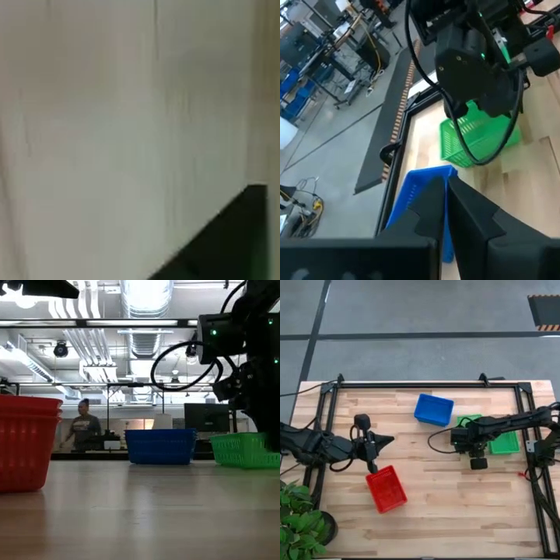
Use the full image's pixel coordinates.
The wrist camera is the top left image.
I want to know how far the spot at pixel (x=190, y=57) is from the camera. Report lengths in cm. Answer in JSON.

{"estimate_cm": 12.5}

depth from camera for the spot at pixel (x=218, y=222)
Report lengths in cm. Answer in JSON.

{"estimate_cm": 8.8}

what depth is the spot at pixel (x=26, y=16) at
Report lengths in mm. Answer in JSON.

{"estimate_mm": 127}

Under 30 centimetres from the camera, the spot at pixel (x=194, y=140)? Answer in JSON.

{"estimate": true}

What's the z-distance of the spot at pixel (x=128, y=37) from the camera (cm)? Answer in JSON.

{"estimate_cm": 12.5}

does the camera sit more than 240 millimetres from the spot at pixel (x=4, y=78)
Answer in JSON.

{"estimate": false}

